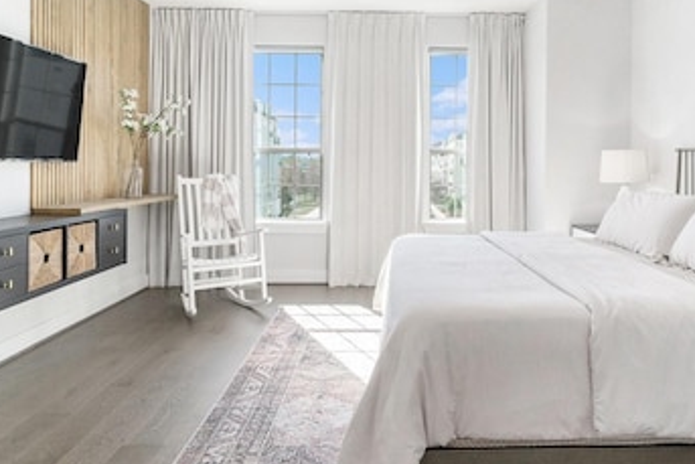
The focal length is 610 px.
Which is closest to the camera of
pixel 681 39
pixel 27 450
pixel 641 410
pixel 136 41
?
pixel 641 410

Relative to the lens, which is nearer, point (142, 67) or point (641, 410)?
point (641, 410)

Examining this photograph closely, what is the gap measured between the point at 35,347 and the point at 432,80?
3.81m

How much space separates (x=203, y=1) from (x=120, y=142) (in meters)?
1.40

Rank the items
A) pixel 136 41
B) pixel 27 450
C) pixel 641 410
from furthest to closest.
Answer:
1. pixel 136 41
2. pixel 27 450
3. pixel 641 410

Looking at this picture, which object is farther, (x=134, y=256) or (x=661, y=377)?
(x=134, y=256)

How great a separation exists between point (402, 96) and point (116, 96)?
93.2 inches

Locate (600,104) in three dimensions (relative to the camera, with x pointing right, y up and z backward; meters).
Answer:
(2.05, 1.03, -4.69)

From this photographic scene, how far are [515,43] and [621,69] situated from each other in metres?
1.04

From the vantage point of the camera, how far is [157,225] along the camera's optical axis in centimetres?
563

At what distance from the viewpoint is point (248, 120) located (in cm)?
558

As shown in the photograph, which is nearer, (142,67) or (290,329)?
(290,329)

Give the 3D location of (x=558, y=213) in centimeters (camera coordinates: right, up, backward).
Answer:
(172, 15, -481)

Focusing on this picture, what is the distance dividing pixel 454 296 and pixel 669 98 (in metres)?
3.04

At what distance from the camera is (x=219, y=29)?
5.52m

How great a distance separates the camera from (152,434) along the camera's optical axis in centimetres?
262

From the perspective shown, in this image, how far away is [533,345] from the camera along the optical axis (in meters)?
1.76

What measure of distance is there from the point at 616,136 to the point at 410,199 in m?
1.86

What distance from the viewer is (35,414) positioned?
9.43 ft

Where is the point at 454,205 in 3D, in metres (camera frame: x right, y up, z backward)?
(1.04, 0.26, -5.75)

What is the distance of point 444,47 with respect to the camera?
5.54m

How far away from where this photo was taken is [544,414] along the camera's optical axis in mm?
1773

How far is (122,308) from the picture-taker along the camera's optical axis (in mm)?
4814
